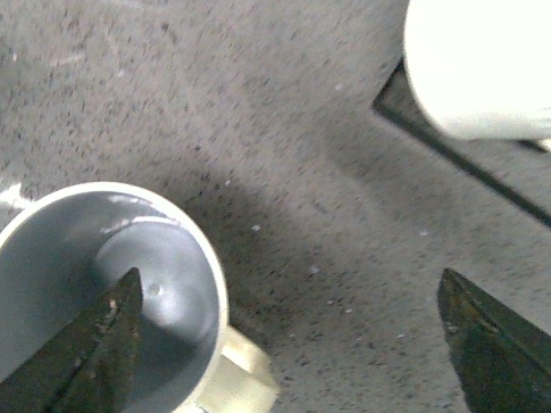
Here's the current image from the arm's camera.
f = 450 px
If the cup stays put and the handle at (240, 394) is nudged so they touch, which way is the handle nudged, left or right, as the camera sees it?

Left

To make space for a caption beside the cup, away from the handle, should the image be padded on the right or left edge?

Left

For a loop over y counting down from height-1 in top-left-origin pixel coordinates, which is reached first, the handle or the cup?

The handle

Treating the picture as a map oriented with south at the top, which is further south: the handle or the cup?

The cup

